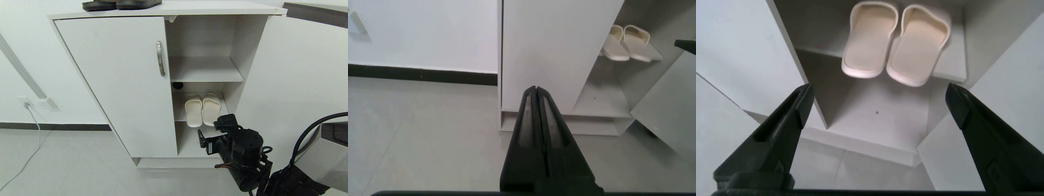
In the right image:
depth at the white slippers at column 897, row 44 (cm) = 30.8
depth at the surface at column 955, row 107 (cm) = 11.2
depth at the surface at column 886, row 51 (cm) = 29.6
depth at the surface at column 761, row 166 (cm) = 6.2
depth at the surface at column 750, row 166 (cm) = 6.2
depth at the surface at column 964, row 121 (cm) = 10.2
